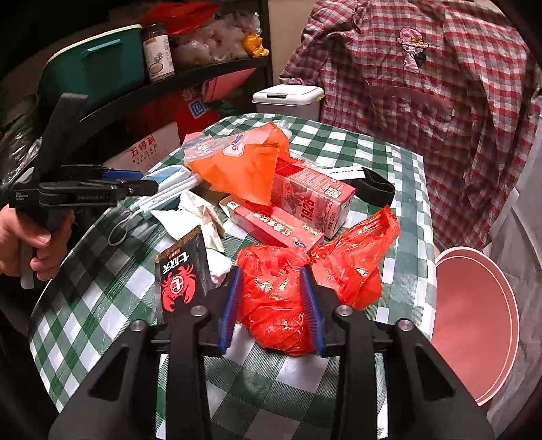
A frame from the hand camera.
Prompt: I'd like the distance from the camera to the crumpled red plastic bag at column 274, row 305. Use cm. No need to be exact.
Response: Approximately 11 cm.

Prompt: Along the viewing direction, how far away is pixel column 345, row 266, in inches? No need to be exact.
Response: Roughly 5 in from the viewpoint.

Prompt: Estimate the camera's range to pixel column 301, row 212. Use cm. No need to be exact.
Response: About 22 cm.

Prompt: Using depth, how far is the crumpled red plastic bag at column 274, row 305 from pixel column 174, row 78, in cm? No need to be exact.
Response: My estimate is 50 cm.

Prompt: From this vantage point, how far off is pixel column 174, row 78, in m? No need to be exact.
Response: The camera is 0.35 m from pixel column 174, row 78.

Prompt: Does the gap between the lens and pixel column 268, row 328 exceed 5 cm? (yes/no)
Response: yes

